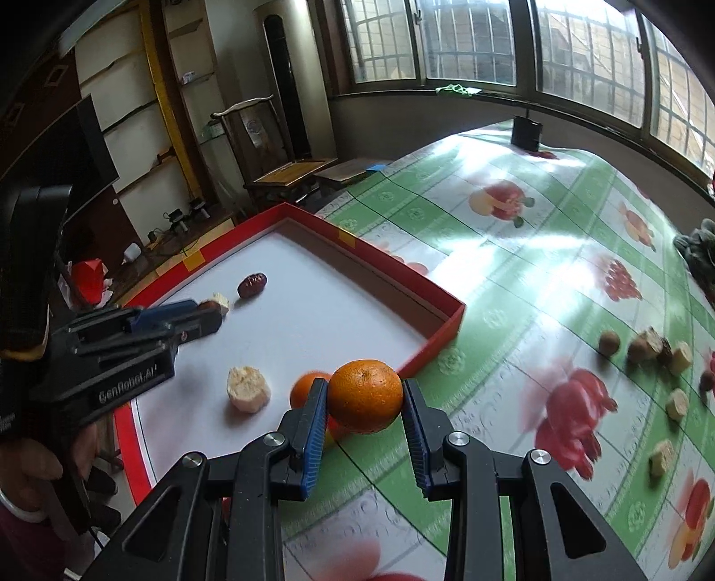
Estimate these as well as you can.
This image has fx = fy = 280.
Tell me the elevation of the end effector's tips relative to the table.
approx. 5.1 centimetres
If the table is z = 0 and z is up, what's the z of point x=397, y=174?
approx. 3.4 centimetres
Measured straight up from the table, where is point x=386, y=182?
approx. 2.8 centimetres
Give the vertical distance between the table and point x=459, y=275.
approx. 0.0 centimetres
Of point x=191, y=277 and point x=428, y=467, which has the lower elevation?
point x=191, y=277
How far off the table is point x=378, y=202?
approx. 1.6 centimetres
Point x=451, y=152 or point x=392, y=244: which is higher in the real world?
point x=451, y=152
